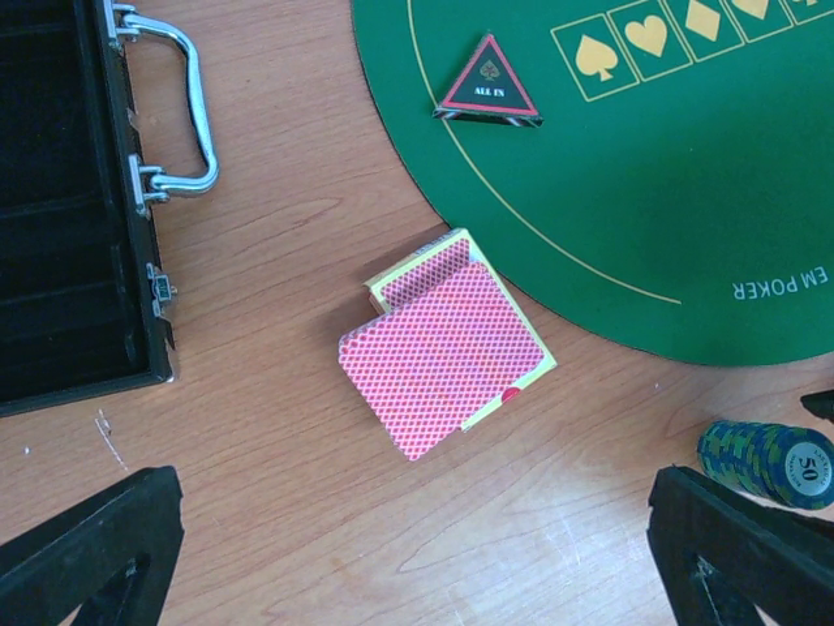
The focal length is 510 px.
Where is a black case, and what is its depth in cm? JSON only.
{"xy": [67, 236], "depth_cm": 25.4}
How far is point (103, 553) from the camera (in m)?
0.070
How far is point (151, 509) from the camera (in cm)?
8.3
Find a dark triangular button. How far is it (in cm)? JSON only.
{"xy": [488, 93], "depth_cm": 31.0}
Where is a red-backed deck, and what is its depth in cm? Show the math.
Pixel: (445, 343)
Endpoints: (369, 406), (515, 310)
Apparent size = √((515 − 369)² + (406 − 310)²) = 175 px
Physical size ≈ 9.0 cm
Distance = focal length × physical size / apparent size = 510 × 9.0 / 175 = 26.2 cm
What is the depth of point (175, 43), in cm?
30.0
